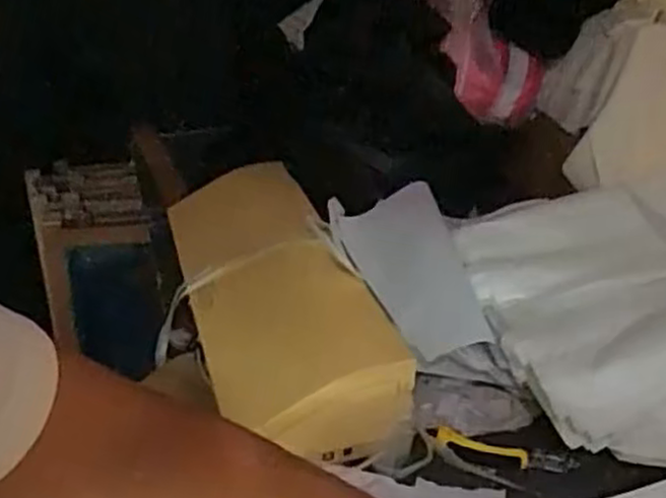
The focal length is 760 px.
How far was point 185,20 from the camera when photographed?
1.338m

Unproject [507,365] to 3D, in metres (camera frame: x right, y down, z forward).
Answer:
(0.190, 0.128, 0.830)

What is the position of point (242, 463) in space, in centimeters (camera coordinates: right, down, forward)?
(-4.5, 10.7, 37.8)

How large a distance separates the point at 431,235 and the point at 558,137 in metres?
0.254

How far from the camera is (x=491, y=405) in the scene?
0.872 metres

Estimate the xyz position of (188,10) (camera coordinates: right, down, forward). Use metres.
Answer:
(-0.252, -0.416, 1.309)

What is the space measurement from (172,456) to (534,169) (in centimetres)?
81.1

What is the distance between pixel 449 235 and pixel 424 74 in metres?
0.241

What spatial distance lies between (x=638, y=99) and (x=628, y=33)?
0.092 meters

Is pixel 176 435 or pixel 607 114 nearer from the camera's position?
pixel 176 435

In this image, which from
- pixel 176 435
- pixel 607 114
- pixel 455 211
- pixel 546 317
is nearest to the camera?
pixel 176 435

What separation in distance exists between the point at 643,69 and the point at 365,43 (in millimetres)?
380

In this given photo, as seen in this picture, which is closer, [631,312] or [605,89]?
[631,312]

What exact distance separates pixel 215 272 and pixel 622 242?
1.687ft

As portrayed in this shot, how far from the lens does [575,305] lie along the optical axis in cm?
84.0

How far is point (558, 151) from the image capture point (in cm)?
105.6

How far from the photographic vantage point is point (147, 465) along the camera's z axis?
366mm

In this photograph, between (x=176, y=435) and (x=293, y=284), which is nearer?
(x=176, y=435)

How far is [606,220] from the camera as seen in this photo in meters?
0.939

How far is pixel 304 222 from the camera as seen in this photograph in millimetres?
987

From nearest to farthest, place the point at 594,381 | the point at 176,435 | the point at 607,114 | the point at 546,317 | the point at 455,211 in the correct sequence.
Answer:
the point at 176,435
the point at 594,381
the point at 546,317
the point at 607,114
the point at 455,211

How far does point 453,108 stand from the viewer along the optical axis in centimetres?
104.3

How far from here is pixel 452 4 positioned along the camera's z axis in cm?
96.2
